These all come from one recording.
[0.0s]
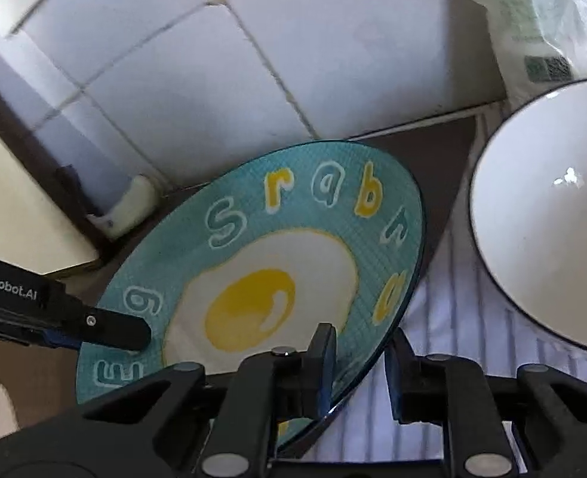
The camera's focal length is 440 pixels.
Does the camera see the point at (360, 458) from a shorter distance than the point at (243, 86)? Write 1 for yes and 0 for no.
1
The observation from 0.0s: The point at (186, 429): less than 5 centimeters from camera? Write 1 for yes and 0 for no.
0
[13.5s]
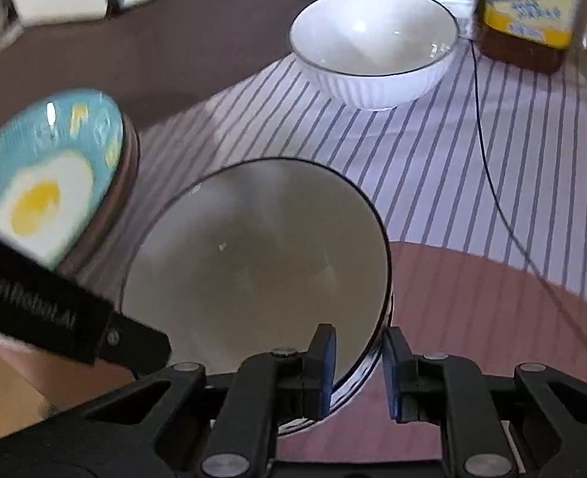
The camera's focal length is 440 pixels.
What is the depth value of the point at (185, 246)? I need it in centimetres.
18.8 centimeters
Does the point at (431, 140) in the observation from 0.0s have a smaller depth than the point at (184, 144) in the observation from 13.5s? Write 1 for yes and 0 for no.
1
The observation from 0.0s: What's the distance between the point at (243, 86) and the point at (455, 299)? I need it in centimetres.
19.3 centimeters
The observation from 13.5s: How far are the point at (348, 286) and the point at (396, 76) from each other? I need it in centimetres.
14.9 centimeters
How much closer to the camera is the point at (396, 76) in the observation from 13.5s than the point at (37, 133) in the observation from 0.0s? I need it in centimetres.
10.2 centimeters
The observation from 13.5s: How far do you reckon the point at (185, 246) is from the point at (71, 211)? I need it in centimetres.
15.3 centimeters
